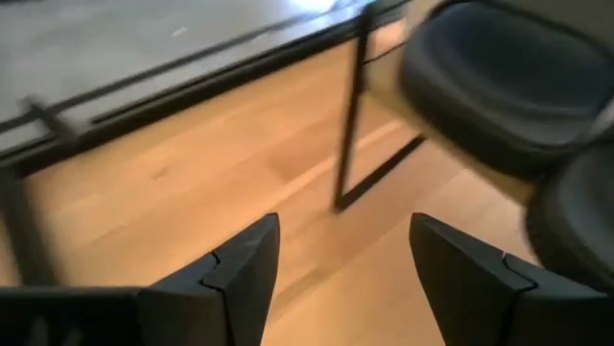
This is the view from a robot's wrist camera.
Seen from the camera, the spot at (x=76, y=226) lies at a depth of 26.1 cm.
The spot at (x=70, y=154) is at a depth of 29.5 cm.
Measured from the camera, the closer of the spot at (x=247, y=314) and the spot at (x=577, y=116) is the spot at (x=247, y=314).
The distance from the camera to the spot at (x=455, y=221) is 28.2 cm.
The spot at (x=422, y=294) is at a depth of 24.5 cm.
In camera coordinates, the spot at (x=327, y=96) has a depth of 36.0 cm.
